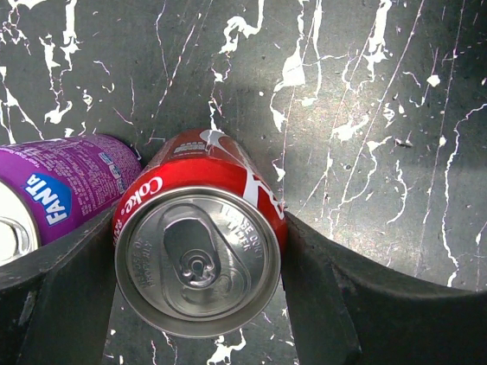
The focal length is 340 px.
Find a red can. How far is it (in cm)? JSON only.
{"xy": [199, 225], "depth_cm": 10.9}
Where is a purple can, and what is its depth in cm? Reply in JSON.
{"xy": [7, 199], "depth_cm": 11.9}
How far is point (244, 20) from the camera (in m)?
0.202
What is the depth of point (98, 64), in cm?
21.9
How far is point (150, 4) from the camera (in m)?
0.208
